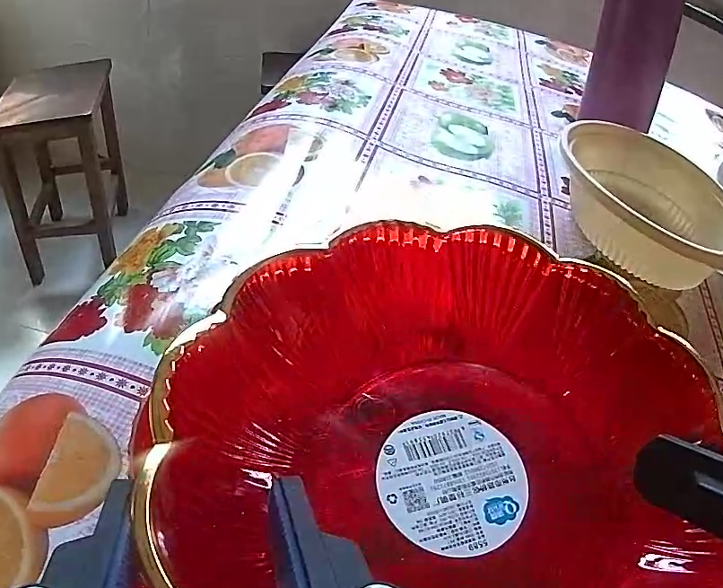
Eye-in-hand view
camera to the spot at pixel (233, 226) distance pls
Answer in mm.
266 mm.
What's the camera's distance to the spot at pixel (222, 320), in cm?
13.9 cm.
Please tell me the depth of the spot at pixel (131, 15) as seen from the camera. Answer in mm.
1389 mm.
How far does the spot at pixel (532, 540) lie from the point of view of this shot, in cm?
13.7 cm.
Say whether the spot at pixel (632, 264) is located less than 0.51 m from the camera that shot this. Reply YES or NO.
YES.
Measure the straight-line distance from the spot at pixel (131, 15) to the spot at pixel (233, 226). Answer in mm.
1490 mm.
